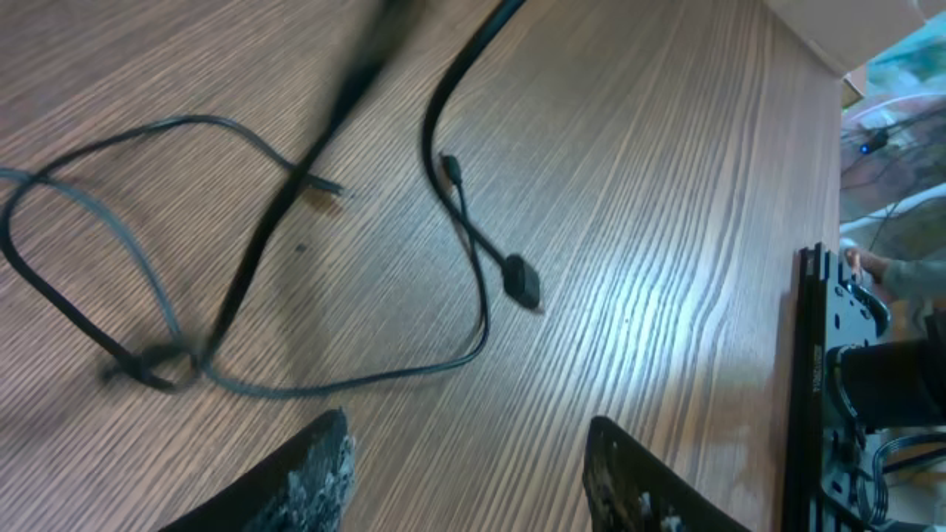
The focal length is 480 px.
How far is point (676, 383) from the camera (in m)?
0.341
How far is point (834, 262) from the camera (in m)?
0.462
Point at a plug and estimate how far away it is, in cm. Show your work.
Position in the image: (521, 275)
Endpoints: (521, 256), (521, 305)
Apparent size = 305 - 256 = 49 px
Actual size ~ 3.3 cm
Depth = focal length * actual size / apparent size = 480 * 3.3 / 49 = 32.3 cm
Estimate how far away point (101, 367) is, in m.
0.198
